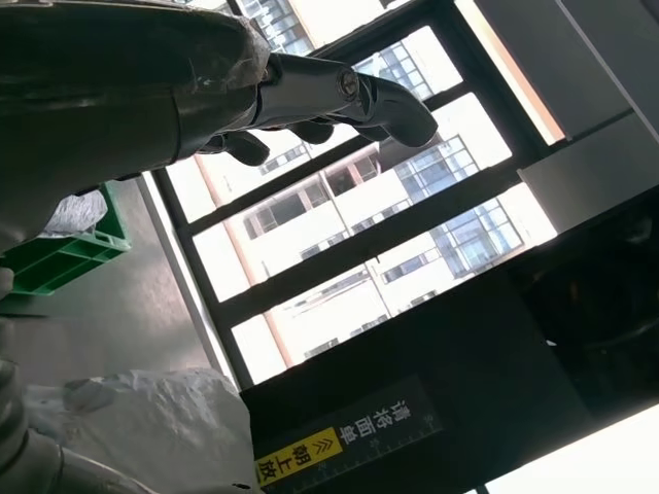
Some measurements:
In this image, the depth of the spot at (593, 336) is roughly 32.0 centimetres.
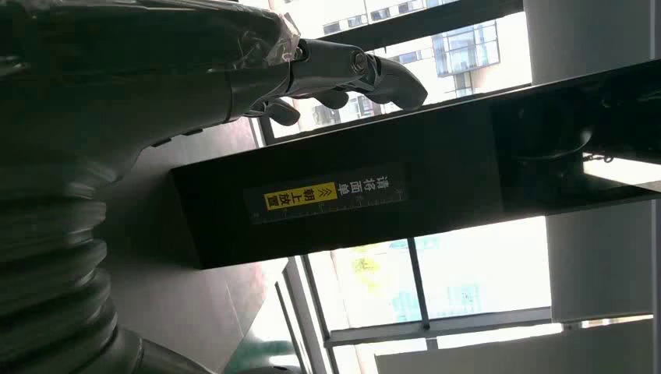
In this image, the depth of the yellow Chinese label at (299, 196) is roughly 38.1 centimetres.
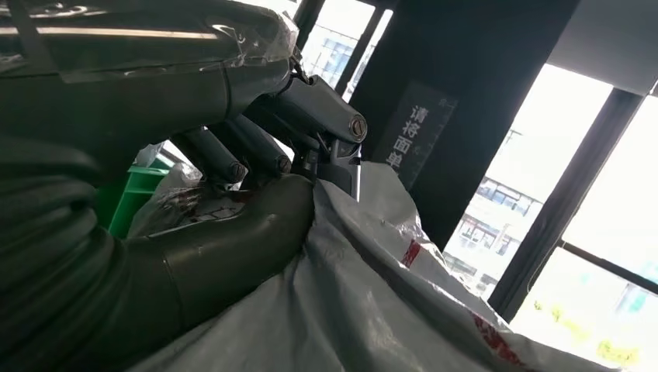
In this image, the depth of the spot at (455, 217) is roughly 29.2 centimetres.
